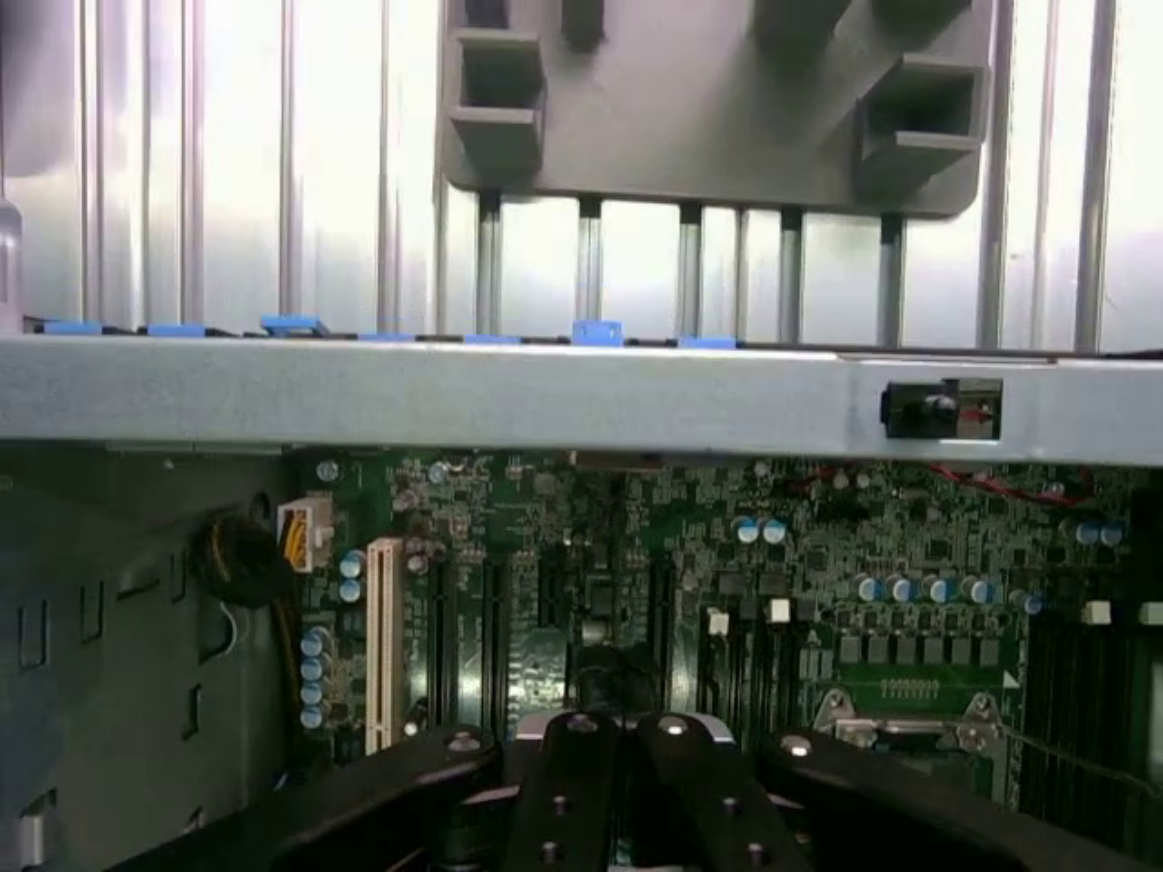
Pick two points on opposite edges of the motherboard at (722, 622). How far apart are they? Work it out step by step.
Real size ≈ 27.3 cm
Opposite edges: (302, 605), (1026, 635)
Apparent size = √((1026 − 302)² + (635 − 605)²) = 725 px
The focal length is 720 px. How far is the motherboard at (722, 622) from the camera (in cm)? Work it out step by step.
Depth = focal length × real size ÷ apparent size = 720 × 27.3 ÷ 725 = 27.1 cm
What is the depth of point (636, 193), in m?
0.28
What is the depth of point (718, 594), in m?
0.27
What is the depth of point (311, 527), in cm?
24.6
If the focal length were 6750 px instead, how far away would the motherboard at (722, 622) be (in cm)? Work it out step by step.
Depth = focal length × real size ÷ apparent size = 6750 × 27.3 ÷ 725 = 254.2 cm
